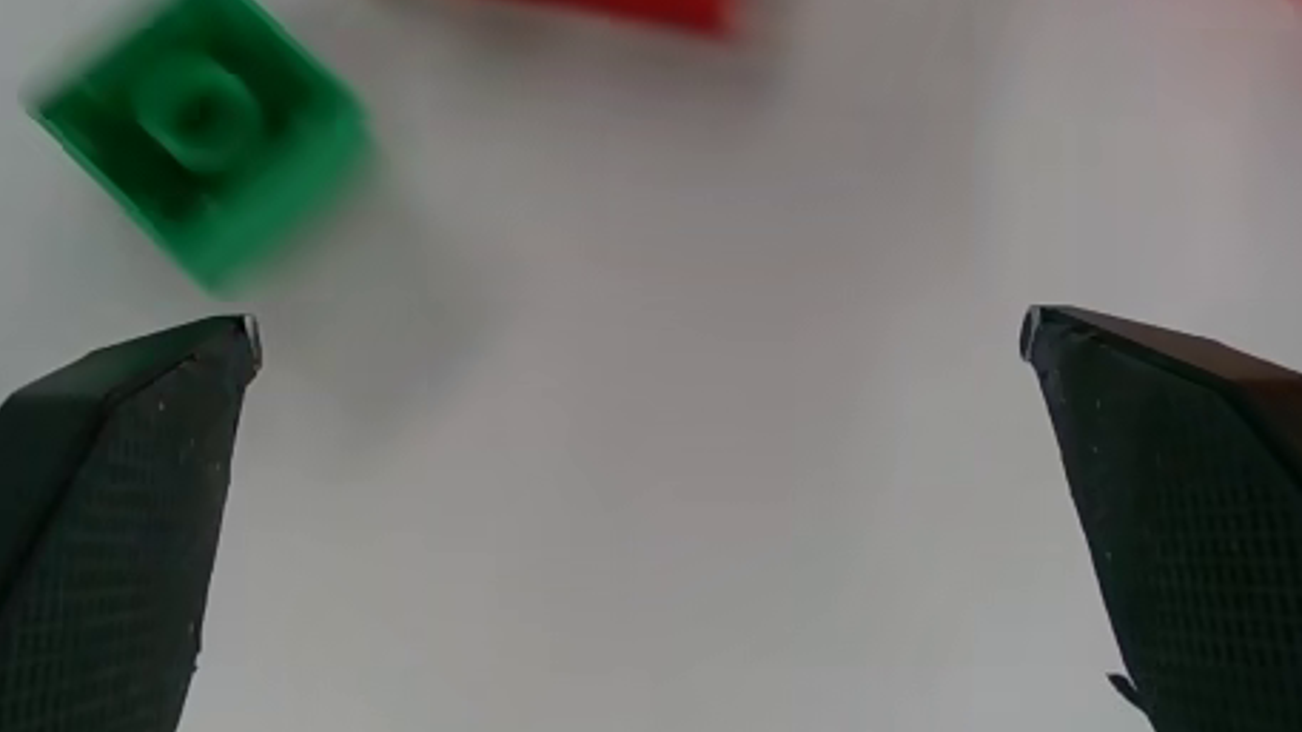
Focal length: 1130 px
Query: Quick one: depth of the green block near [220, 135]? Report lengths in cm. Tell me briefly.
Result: Depth: 16.3 centimeters.
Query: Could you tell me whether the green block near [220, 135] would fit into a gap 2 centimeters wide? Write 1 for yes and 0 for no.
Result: 0
